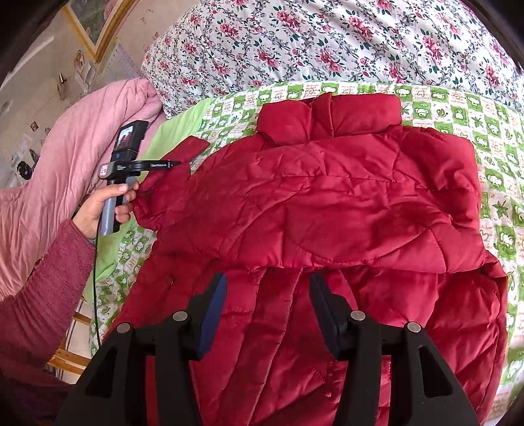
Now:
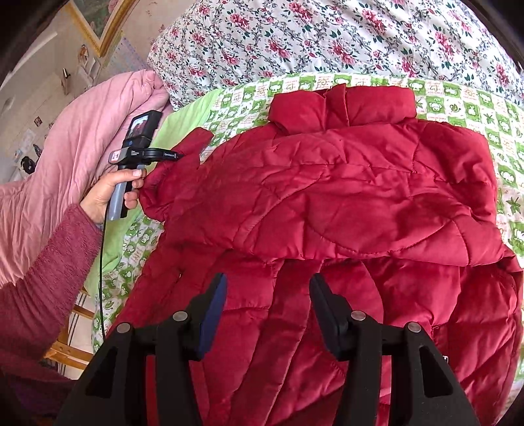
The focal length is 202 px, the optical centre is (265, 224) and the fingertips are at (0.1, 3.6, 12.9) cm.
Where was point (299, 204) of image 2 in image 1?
[279, 216]
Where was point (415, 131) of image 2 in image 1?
[396, 141]
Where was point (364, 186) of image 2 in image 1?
[342, 197]
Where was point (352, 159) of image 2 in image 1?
[332, 170]
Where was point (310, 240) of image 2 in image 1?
[289, 250]
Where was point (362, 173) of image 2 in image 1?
[341, 184]
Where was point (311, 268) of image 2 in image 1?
[291, 276]
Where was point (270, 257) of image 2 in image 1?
[253, 265]
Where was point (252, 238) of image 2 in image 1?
[236, 248]
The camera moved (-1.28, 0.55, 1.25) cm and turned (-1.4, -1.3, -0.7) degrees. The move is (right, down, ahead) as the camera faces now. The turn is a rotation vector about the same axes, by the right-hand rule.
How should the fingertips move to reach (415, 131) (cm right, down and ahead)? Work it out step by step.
Same point in image 1: (396, 141)
Lens distortion: too large to triangulate
Depth ≈ 15.8 cm
Right of the camera ≈ 16.4 cm
Down from the camera ≈ -10.2 cm
Offset = (right, down, depth) − fingertips = (16.4, -10.2, 15.8) − (0.1, 3.6, 12.9) = (16.3, -13.8, 2.9) cm
Between the fingers? no
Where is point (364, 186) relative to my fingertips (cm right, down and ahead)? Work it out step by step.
Same point in image 1: (342, 197)
Lens distortion: too large to triangulate
Depth ≈ 16.3 cm
Right of the camera ≈ 8.9 cm
Down from the camera ≈ -3.4 cm
Offset = (right, down, depth) − fingertips = (8.9, -3.4, 16.3) − (0.1, 3.6, 12.9) = (8.8, -7.0, 3.4) cm
Between the fingers? no
